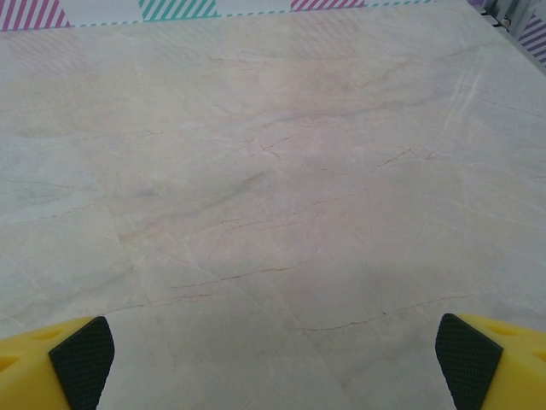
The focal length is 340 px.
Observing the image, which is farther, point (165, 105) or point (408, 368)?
point (165, 105)

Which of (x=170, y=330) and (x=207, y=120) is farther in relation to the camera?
(x=207, y=120)

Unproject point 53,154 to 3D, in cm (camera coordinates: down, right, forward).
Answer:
(-3.7, -15.2, 23.3)

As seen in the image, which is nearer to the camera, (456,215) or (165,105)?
(456,215)

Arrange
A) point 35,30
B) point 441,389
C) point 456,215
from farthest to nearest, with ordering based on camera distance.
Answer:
point 35,30, point 456,215, point 441,389

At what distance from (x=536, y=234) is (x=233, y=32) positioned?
307mm

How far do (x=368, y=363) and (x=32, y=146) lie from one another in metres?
0.258

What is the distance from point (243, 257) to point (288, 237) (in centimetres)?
2.8

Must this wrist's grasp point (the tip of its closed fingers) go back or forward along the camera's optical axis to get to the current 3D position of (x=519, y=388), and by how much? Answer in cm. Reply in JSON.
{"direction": "back", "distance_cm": 2.9}

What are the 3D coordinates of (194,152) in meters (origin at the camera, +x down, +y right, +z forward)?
(-0.037, -0.051, 0.231)

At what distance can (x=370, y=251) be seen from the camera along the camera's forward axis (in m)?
0.180

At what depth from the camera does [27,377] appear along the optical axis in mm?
63

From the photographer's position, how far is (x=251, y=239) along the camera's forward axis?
7.40 inches

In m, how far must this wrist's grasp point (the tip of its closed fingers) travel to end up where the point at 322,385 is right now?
0.067

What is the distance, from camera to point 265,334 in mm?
156

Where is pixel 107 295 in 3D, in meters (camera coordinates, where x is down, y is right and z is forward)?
(0.045, -0.082, 0.170)

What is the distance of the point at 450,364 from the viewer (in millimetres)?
87

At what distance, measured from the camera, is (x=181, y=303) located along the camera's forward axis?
0.546 ft

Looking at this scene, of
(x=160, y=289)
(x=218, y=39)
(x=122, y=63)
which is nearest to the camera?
(x=160, y=289)

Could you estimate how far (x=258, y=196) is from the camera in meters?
0.207

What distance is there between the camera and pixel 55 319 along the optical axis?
0.163 meters

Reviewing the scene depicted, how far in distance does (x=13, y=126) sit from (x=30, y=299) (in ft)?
0.506

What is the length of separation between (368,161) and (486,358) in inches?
6.41

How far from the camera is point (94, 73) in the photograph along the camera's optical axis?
0.295 m

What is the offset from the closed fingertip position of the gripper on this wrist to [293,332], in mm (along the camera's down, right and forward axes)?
(24, 10, 63)

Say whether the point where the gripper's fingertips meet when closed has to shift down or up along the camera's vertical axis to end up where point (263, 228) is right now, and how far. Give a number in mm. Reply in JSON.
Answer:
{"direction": "up", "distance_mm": 22}

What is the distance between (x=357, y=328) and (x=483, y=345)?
0.284ft
